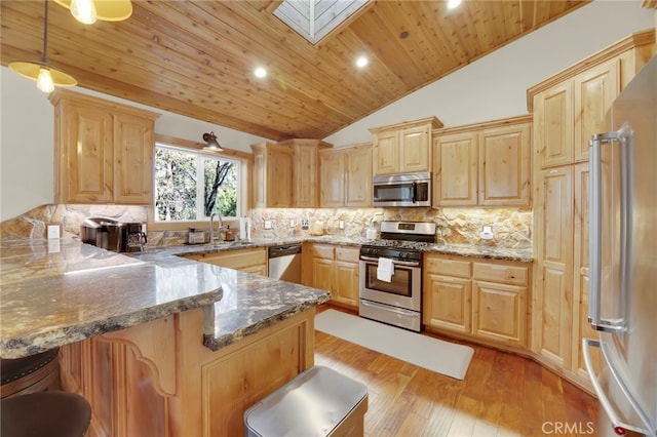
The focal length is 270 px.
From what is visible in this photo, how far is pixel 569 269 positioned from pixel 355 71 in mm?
2930

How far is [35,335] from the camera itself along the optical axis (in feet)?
1.52

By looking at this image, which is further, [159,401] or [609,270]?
[609,270]

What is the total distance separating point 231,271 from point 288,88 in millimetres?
2525

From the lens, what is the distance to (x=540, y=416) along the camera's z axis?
5.93 ft

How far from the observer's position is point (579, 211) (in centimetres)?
204

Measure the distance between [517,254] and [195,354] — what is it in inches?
114

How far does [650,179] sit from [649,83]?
12.0 inches

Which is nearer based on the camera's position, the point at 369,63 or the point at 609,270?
the point at 609,270

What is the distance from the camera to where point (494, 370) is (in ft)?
7.70

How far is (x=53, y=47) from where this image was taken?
7.11 ft

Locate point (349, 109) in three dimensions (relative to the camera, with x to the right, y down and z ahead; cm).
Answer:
(32, -165, 403)

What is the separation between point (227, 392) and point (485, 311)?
266 centimetres

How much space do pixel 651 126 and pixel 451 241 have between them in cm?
271

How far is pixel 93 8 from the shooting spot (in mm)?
1085

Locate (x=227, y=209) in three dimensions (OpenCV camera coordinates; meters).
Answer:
(-1.54, -0.13, 4.06)

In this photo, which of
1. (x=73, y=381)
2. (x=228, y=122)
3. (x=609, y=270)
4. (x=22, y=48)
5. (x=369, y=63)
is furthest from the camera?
(x=228, y=122)

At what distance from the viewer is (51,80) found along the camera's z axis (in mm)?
1451

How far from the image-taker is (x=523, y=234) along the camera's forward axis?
117 inches

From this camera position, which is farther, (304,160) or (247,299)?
(304,160)

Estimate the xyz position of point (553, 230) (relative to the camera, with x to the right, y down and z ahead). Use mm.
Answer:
(1896, 99, 2242)

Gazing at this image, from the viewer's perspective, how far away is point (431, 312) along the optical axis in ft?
9.91

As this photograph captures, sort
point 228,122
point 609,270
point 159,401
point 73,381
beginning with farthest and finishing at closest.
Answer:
point 228,122
point 73,381
point 609,270
point 159,401
